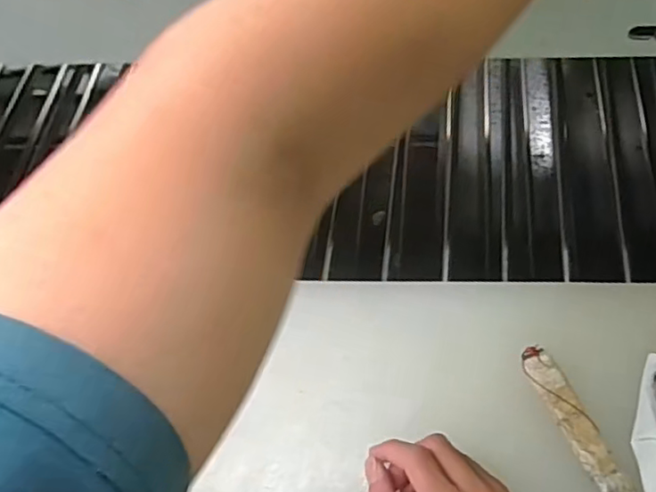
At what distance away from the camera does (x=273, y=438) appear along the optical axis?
0.52 metres

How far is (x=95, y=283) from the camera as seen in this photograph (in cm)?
16.1

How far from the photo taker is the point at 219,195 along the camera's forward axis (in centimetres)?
17.3

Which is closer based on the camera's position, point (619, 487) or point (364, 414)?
point (619, 487)

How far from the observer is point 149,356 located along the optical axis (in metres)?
0.16

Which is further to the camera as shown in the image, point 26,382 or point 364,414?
point 364,414

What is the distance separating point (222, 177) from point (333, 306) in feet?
1.25

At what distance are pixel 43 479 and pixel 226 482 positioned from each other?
0.39m

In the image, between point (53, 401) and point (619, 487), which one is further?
point (619, 487)

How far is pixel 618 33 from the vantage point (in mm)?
327

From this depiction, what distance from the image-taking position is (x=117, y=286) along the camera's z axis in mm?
162

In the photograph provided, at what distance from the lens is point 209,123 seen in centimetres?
17.1

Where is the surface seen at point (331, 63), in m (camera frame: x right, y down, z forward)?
(0.003, -0.055, 0.186)

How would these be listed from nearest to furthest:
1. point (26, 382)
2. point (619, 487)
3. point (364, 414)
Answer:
point (26, 382) → point (619, 487) → point (364, 414)

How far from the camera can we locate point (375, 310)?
542mm

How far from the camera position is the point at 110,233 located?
0.17 metres

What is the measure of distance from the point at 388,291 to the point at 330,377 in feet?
0.30

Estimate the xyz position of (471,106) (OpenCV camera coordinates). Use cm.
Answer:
(26.9, -25.7, 108.1)

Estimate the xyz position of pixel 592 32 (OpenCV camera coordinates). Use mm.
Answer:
(154, -125, 328)

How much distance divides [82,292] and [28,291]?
0.01 m

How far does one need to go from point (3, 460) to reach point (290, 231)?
0.09 m

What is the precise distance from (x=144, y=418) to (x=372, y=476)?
0.32m

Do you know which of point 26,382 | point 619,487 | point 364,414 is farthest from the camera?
point 364,414
